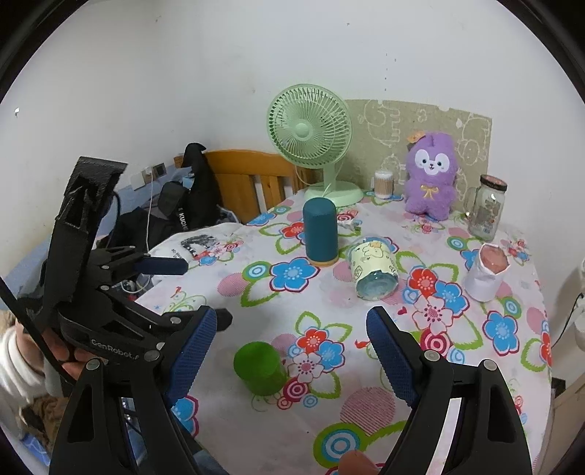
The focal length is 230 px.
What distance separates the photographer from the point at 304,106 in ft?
1.40

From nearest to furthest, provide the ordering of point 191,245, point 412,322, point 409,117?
point 412,322 < point 409,117 < point 191,245

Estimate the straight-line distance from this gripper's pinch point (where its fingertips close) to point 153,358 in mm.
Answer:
83

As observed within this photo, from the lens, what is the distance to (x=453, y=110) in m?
0.37

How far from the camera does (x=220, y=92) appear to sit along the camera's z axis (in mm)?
771

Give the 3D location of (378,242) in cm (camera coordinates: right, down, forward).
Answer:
(12.7, -1.0, 31.3)

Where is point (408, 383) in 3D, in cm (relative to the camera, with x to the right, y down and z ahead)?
(4.2, 4.8, 6.3)

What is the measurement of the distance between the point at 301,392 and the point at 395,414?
108 mm

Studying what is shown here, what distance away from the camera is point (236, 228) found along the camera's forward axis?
0.82 metres

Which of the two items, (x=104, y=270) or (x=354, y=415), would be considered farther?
(x=354, y=415)

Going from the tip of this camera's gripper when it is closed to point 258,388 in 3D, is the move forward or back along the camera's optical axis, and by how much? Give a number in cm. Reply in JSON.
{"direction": "forward", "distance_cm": 7.3}

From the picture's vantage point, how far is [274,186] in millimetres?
858

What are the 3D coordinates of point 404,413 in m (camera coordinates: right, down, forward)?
(0.119, 0.173, 0.168)

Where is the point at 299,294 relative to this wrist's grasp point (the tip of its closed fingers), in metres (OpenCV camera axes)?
(0.012, 0.033, 0.214)

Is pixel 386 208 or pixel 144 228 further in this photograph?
pixel 144 228

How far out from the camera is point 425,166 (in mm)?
445

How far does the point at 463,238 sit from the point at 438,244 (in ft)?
0.29

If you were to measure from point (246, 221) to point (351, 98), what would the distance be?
75.3 cm

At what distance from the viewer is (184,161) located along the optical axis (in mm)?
1038

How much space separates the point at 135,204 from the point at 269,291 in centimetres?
121.6

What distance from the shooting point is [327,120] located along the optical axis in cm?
42.6

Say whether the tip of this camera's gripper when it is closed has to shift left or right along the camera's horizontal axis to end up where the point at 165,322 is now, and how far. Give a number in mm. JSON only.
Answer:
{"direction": "left", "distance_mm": 77}

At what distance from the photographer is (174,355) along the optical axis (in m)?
0.07

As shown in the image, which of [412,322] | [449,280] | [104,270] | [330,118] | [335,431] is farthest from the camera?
[330,118]

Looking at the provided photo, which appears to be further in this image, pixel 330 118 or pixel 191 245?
pixel 191 245

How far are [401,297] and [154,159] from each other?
4.839 feet

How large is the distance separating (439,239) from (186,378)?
495 millimetres
